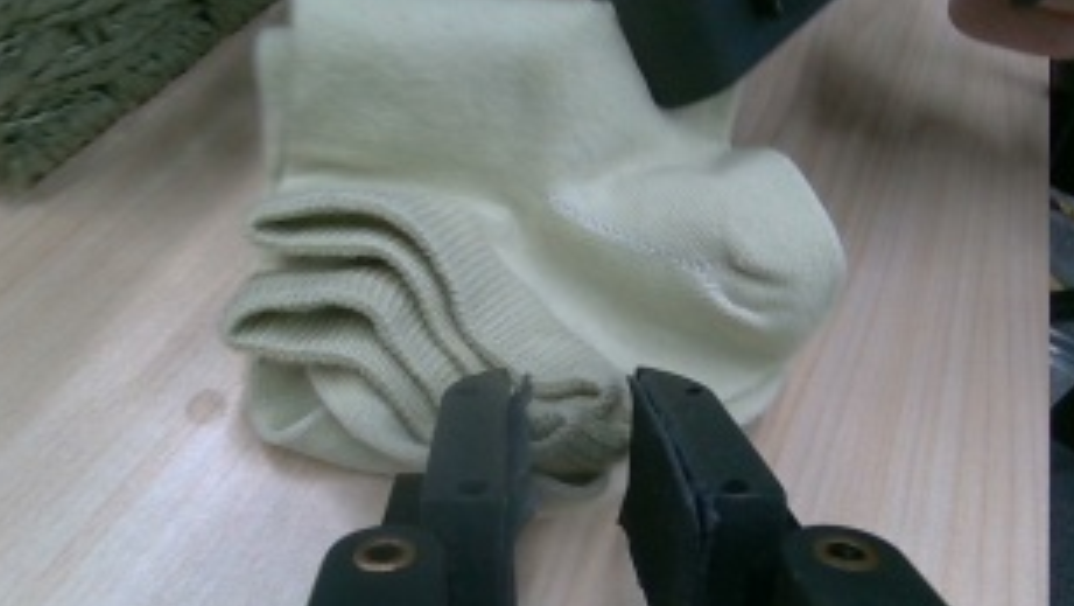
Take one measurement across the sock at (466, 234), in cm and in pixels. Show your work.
Actual size ≈ 8.0 cm
Endpoints: (258, 212), (842, 276)
Apparent size = sqrt((842 - 258)^2 + (276 - 212)^2) = 587 px
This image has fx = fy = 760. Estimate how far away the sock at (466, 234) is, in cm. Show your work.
Distance from the camera = focal length * actual size / apparent size = 760 * 8.0 / 587 = 10.4 cm
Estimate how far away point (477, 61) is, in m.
0.099
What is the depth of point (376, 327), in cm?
10.2
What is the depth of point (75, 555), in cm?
10.5
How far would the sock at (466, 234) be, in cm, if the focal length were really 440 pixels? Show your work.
Distance from the camera = focal length * actual size / apparent size = 440 * 8.0 / 587 = 6.0 cm
